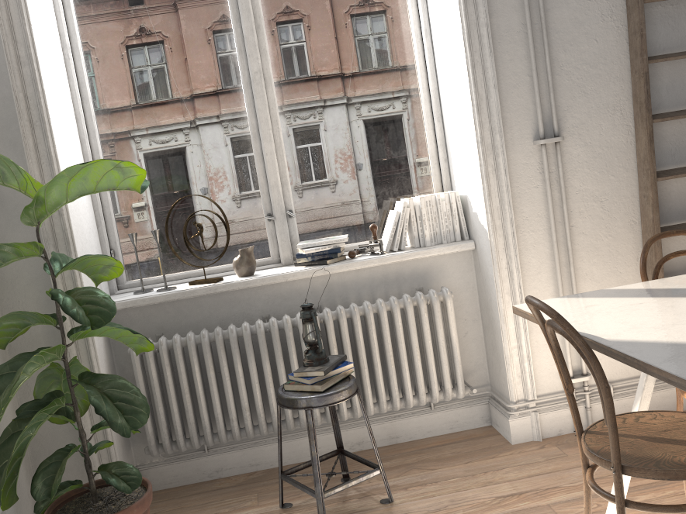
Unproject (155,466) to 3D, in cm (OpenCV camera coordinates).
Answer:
(-90, 100, 326)

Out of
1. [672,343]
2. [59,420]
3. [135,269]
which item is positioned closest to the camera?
[672,343]

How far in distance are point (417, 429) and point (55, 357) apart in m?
1.80

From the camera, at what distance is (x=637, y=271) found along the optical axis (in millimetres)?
3230

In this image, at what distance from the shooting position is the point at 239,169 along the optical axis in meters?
3.44

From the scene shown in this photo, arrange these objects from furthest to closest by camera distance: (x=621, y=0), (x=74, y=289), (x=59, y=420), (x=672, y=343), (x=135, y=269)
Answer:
1. (x=135, y=269)
2. (x=621, y=0)
3. (x=59, y=420)
4. (x=74, y=289)
5. (x=672, y=343)

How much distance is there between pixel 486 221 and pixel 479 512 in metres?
1.24

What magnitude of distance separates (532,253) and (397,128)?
0.94 meters

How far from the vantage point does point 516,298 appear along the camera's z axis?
3134 mm

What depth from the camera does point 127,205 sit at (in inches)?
133

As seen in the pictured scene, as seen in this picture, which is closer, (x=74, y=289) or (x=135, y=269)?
(x=74, y=289)

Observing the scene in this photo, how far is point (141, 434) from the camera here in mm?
3256

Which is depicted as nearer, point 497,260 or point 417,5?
point 497,260

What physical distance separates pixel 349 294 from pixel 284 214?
52 cm

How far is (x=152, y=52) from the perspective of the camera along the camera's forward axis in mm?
3326

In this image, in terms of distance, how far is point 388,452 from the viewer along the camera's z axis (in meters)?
3.32

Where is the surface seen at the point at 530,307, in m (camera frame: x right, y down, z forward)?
(0.57, 0.15, 2.10)

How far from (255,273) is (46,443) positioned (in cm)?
120

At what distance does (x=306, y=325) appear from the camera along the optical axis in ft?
9.26

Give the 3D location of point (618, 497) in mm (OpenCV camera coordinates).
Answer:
(753, 659, 1905)

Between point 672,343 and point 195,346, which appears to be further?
point 195,346

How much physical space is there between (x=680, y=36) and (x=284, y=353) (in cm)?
232

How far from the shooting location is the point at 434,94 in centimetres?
349
